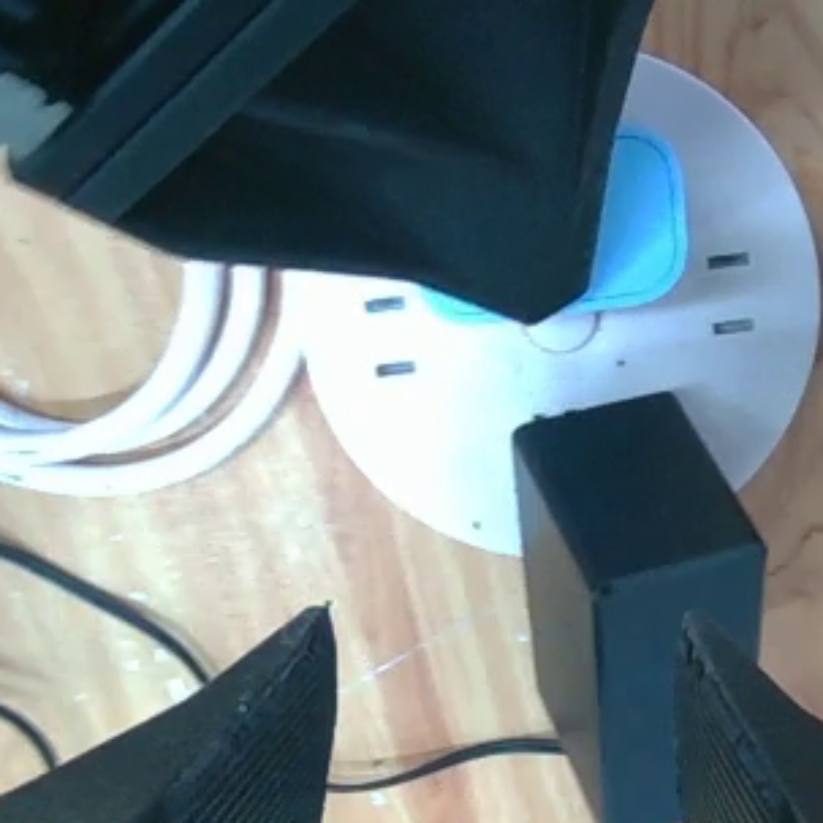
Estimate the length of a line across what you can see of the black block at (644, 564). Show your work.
Actual size ≈ 7.7 cm
Endpoints: (625, 404), (675, 822)
Apparent size = √((675 - 625)² + (822 - 404)²) = 421 px
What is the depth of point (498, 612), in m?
0.275
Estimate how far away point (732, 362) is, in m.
0.228
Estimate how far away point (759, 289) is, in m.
0.223
